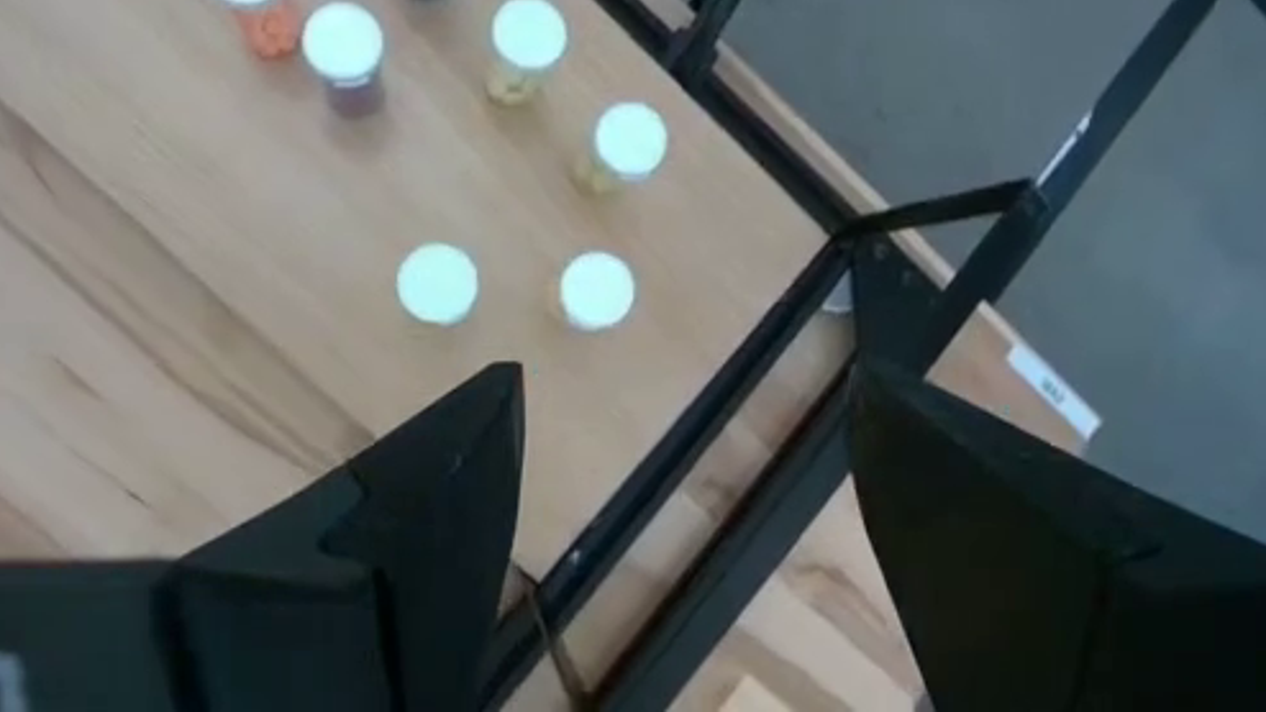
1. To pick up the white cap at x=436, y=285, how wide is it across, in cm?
2.6
